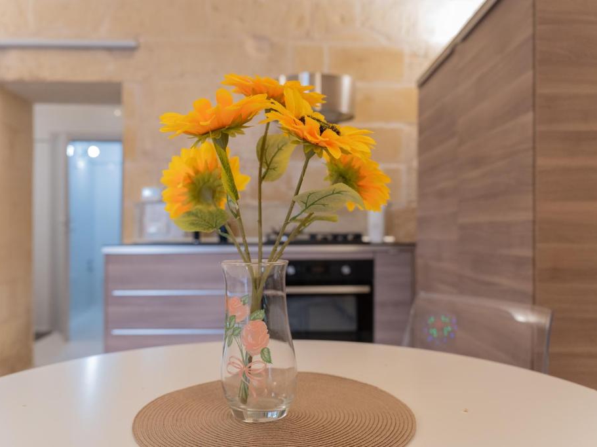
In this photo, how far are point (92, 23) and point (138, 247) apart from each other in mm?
1554

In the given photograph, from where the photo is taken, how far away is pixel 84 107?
4804 millimetres

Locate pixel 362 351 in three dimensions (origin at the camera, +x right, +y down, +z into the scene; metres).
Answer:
(0.13, 0.26, 1.06)

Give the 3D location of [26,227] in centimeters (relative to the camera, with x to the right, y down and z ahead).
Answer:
(-191, 3, 367)

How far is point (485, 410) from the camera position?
71 centimetres

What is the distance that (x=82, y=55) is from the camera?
10.8 ft

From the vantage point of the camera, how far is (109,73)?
331 cm

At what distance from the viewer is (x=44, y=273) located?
4836mm

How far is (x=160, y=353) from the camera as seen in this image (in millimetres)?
1022

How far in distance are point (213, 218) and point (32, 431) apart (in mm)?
334

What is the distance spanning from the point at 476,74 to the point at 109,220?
15.7 feet

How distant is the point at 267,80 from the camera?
25.9 inches

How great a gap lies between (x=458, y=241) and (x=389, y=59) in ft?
5.42

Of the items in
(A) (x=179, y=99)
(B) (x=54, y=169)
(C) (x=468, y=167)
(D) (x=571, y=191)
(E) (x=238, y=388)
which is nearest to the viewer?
(E) (x=238, y=388)

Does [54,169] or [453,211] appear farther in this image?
[54,169]

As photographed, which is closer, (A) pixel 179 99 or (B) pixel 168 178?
(B) pixel 168 178

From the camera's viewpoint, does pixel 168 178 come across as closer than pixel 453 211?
Yes

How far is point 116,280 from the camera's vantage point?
281 cm

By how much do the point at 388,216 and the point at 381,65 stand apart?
97cm

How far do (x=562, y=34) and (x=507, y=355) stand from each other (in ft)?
3.09

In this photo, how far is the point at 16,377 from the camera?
2.81ft

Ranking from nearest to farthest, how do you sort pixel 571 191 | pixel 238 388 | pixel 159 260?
pixel 238 388, pixel 571 191, pixel 159 260

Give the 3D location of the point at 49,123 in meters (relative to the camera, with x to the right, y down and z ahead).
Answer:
(-2.26, -0.91, 4.75)
